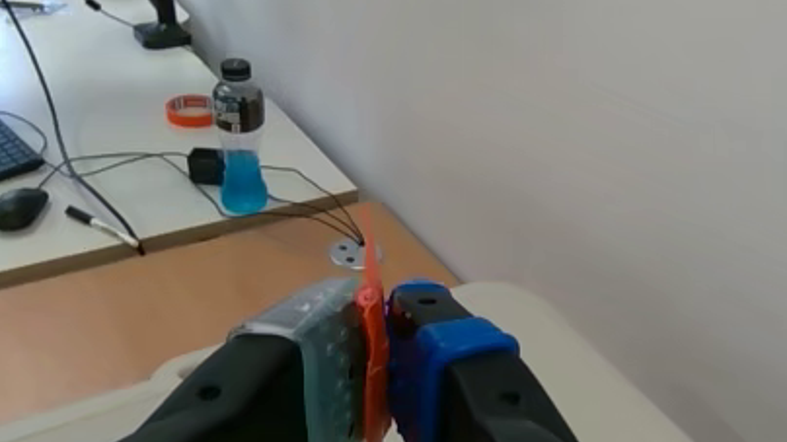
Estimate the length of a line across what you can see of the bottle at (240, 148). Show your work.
Actual span ≈ 22.5 cm
Edges: (236, 59), (243, 212)
Span in the image = √((243 - 236)² + (212 - 59)²) = 153 px
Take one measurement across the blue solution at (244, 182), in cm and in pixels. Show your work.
Actual span ≈ 9.2 cm
Edges: (244, 150), (244, 213)
Span in the image = 213 - 150 = 63 px
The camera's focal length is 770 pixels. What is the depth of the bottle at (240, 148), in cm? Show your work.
Depth = focal length × actual span / span in the image = 770 × 22.5 / 153 = 113.2 cm
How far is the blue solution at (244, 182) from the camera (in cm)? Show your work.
Depth = focal length × actual span / span in the image = 770 × 9.2 / 63 = 112.4 cm
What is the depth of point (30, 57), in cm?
145.8
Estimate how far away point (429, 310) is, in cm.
11.7
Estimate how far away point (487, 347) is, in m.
0.104
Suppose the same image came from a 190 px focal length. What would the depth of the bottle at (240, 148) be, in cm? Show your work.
Depth = focal length × actual span / span in the image = 190 × 22.5 / 153 = 27.9 cm
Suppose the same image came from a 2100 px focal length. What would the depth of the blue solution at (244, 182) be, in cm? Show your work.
Depth = focal length × actual span / span in the image = 2100 × 9.2 / 63 = 306.7 cm
